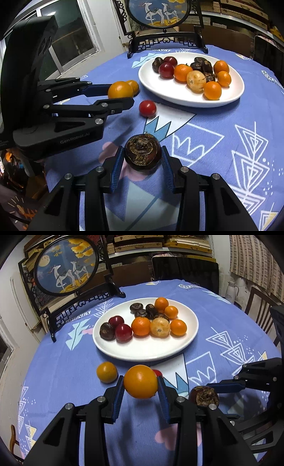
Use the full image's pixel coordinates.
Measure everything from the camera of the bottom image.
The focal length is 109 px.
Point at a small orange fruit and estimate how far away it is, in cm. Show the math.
Location: (107, 372)
Edge pixels: (101, 363), (113, 382)
Size in the image = √((113 - 101)² + (382 - 363)²) = 22 px
True size ≈ 3.7 cm
Depth = focal length · true size / size in the image = 109 · 3.7 / 22 = 18.3 cm
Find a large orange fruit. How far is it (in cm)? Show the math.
Location: (140, 381)
Edge pixels: (123, 381), (157, 381)
Size in the image = 157 - 123 = 34 px
True size ≈ 3.4 cm
Depth = focal length · true size / size in the image = 109 · 3.4 / 34 = 10.9 cm
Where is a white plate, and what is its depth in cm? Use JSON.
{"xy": [145, 350], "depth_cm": 21.7}
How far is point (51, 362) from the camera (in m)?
0.254
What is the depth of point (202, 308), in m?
0.309
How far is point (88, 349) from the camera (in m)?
0.258
